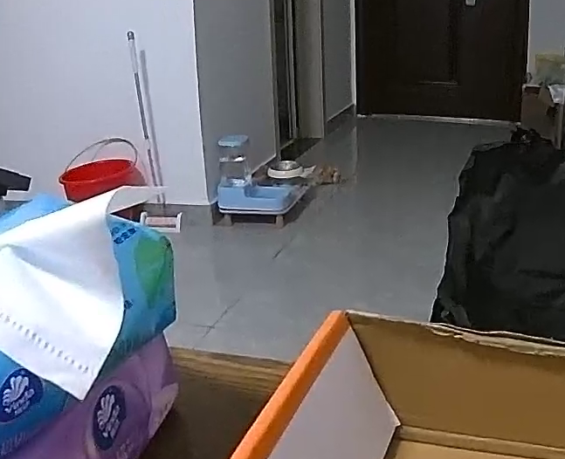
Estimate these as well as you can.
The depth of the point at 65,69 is 268.8 centimetres.
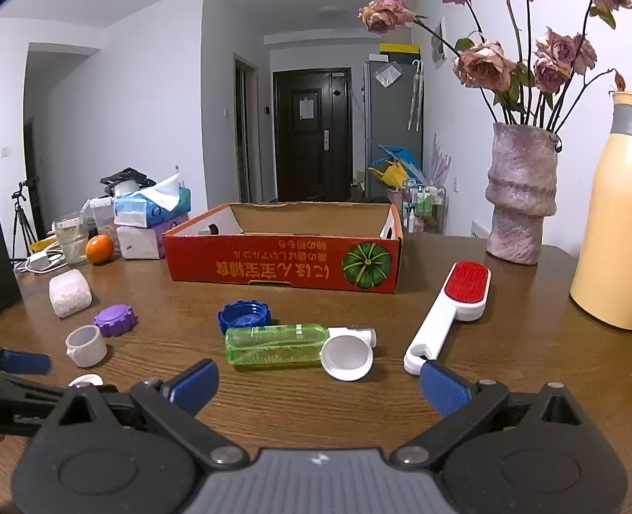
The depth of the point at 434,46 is 182.7 centimetres.
